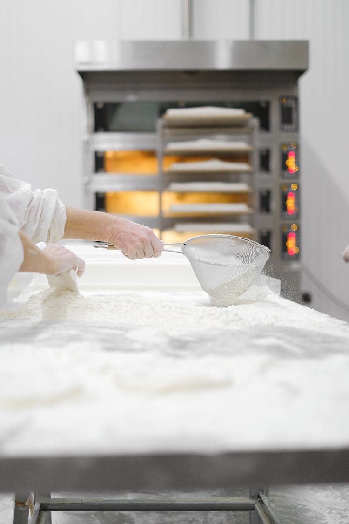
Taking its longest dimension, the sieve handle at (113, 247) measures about 25 centimetres.
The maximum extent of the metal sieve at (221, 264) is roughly 46 centimetres.
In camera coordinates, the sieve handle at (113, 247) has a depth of 203 centimetres.
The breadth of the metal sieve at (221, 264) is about 19 centimetres.
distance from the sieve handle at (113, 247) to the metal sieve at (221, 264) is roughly 36 centimetres
